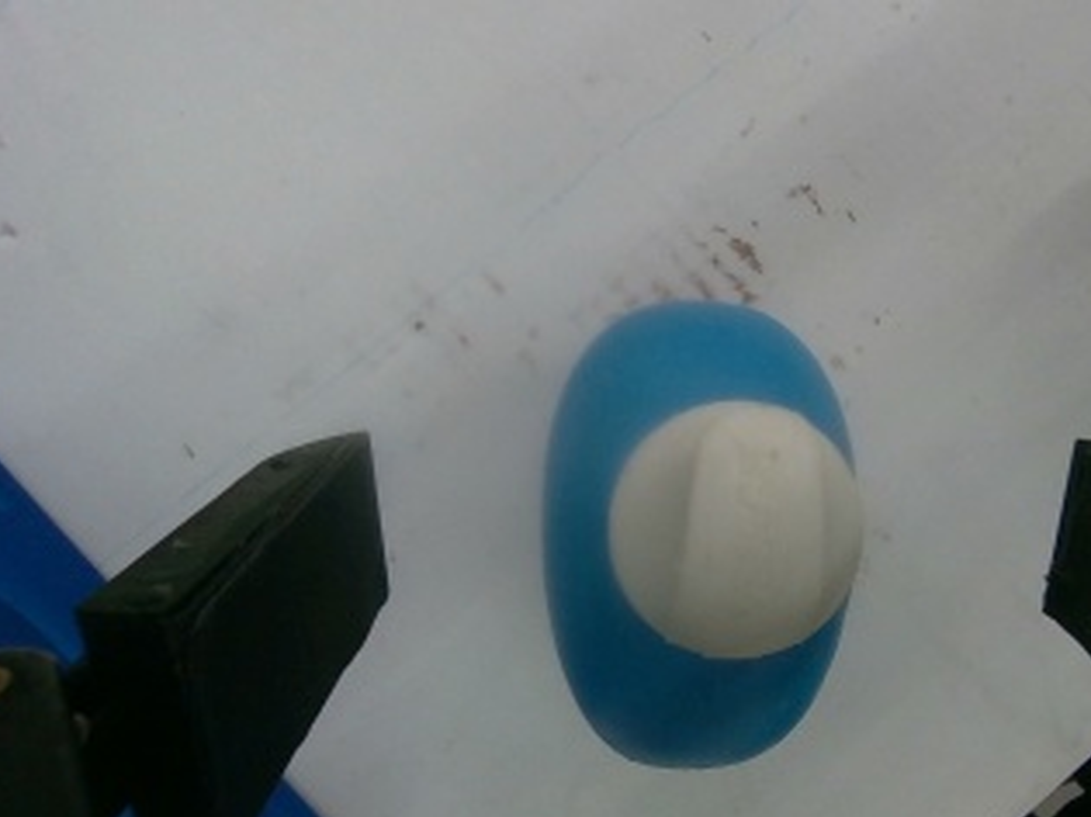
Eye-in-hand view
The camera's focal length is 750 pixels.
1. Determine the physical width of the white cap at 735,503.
Roughly 3.1cm.
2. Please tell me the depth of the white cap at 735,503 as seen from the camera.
Depth: 8.4cm.
